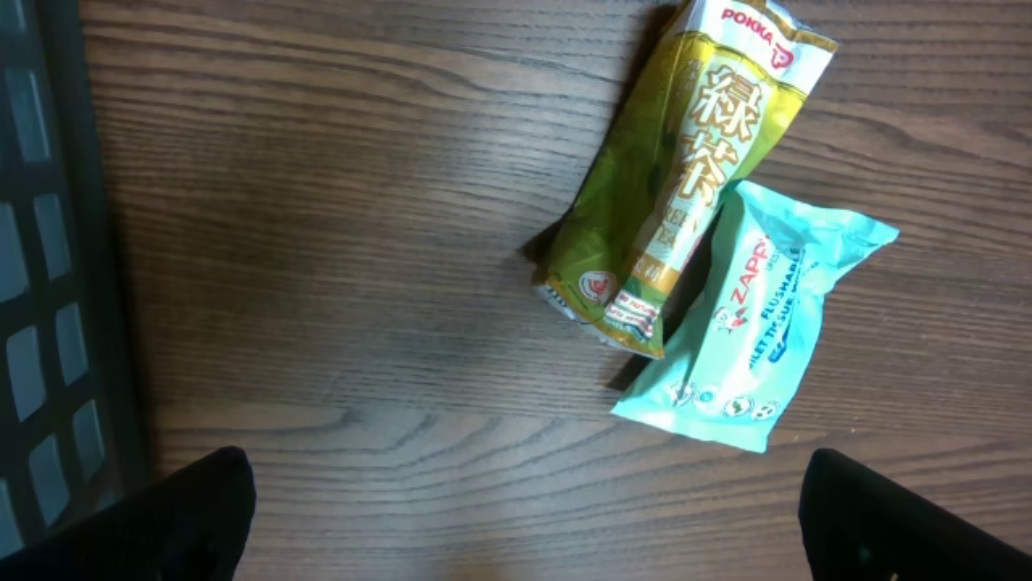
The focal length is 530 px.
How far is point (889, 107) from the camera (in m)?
0.23
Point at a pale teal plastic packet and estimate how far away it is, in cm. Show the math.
Position in the image: (711, 394)
Edges: (693, 438), (816, 207)
Size in the image = √((816 - 693)² + (438 - 207)²) = 262 px
Actual size ≈ 11.7 cm
Depth = focal length · actual size / size in the image = 530 · 11.7 / 262 = 23.7 cm
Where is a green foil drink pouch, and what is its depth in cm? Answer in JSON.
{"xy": [736, 65], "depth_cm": 17.2}
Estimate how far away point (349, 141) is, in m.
0.21
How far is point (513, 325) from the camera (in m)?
0.24
